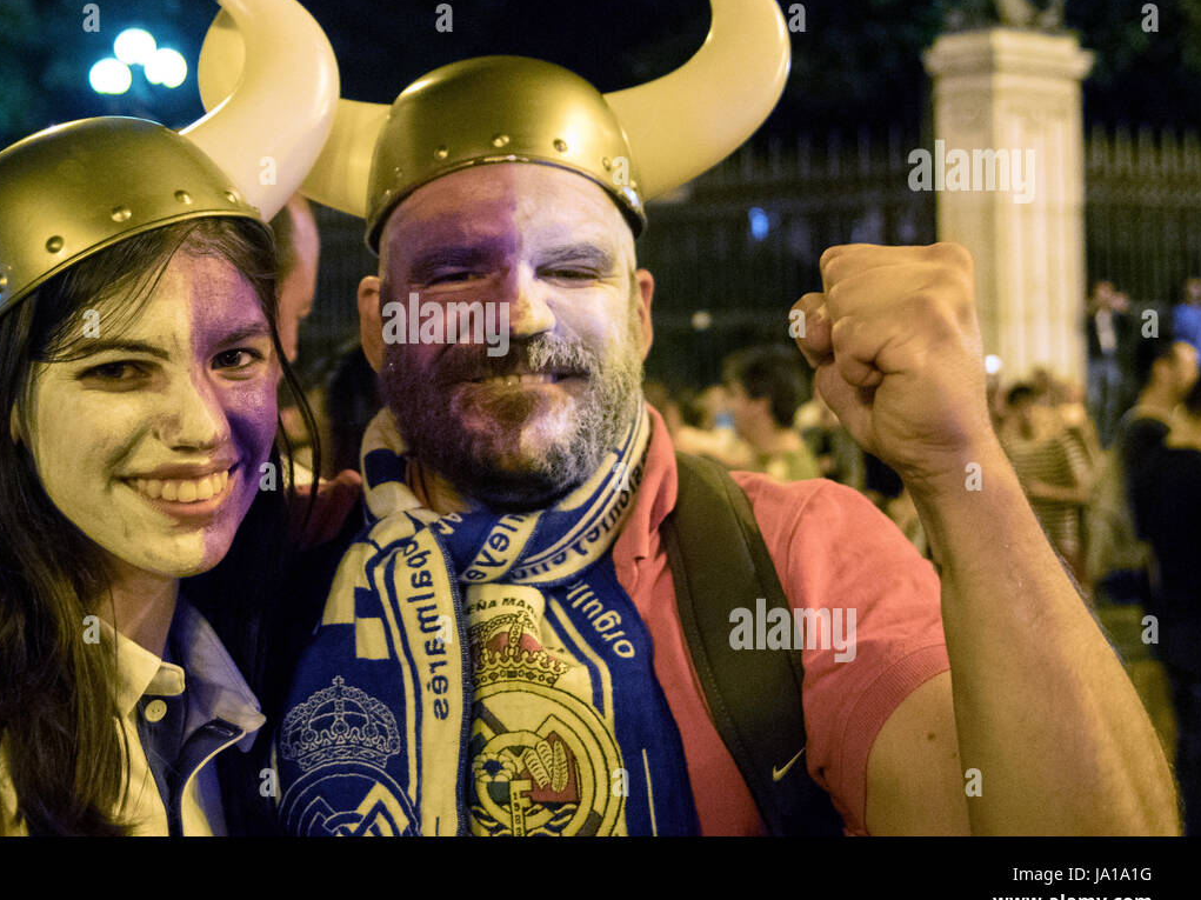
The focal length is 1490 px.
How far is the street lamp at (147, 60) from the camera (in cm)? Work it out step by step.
Endpoints: (89, 72), (185, 60)
Physical size ≈ 27.1 cm
Apparent size = √((185 − 89)² + (72 − 60)²) = 97 px
Distance = focal length × physical size / apparent size = 1490 × 27.1 / 97 = 416.3 cm
